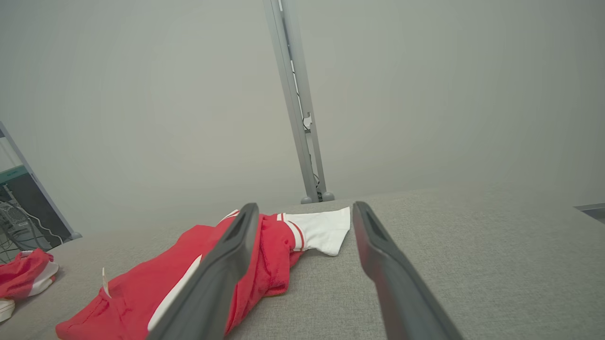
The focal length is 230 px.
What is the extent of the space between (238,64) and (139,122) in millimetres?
357

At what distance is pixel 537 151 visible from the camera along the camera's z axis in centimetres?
62.6

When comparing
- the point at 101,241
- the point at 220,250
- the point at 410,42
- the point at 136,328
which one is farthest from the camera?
the point at 410,42

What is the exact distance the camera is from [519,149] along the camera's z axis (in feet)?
2.066

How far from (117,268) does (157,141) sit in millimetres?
455

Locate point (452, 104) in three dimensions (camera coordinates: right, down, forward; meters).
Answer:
(0.399, -0.174, 0.607)

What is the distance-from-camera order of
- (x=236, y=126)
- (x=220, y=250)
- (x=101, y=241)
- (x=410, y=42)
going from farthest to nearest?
(x=236, y=126)
(x=410, y=42)
(x=101, y=241)
(x=220, y=250)

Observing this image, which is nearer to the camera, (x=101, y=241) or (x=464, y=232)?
(x=464, y=232)

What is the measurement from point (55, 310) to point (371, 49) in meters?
0.768

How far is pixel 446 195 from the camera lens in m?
0.392

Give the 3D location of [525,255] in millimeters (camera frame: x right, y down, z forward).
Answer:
(241, 92, 240)

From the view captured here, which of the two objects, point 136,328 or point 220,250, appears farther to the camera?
point 136,328

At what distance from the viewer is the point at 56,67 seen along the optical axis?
2.081ft

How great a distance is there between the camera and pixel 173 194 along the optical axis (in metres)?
0.776

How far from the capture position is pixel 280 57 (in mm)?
607

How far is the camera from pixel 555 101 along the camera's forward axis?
22.52 inches

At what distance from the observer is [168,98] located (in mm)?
658

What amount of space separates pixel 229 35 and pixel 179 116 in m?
0.269

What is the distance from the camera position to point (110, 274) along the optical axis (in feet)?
1.127

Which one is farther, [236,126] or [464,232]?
[236,126]

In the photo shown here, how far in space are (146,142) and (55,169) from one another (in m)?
0.388

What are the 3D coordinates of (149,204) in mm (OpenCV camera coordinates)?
(-531, 119, 798)

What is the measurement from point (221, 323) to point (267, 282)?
7.63 inches
